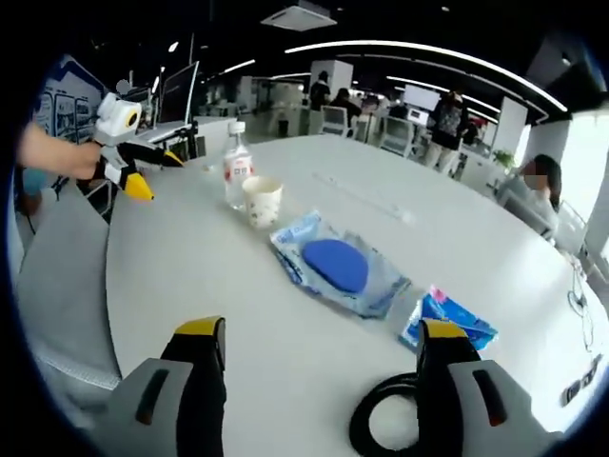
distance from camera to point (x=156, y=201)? Estimated at 40.3 centimeters.
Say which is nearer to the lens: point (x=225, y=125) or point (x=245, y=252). Pretty sure it's point (x=245, y=252).
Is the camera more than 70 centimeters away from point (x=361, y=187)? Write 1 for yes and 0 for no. 0
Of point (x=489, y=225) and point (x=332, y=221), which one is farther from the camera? Looks like point (x=489, y=225).
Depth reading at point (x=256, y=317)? About 21.9 centimeters from the camera.
